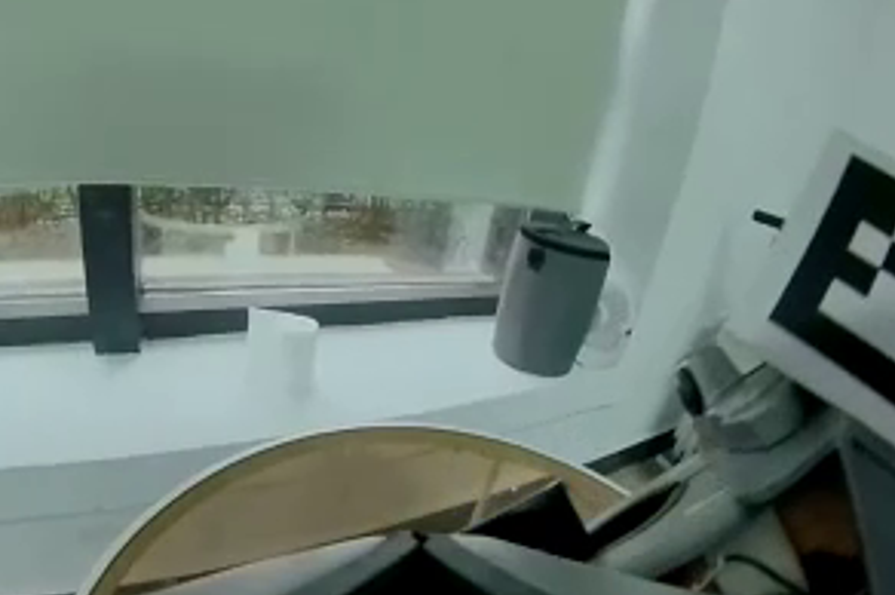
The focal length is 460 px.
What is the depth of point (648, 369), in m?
1.068
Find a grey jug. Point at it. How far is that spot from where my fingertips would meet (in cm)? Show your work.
Where the fingertips would meet: at (455, 530), depth ≈ 11.0 cm
Grey jug: at (544, 299), depth ≈ 85.2 cm
Forward = object depth - fingertip depth = 85.2 - 11.0 = 74.2 cm
Right of the fingertips ≈ 21.8 cm
Down from the fingertips ≈ -8.8 cm
Straight-line distance = sqrt(forward^2 + right^2 + down^2) = sqrt(74.2^2 + 21.8^2 + (-8.8)^2) = 77.8 cm
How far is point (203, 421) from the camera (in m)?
0.604
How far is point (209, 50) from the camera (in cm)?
54.1
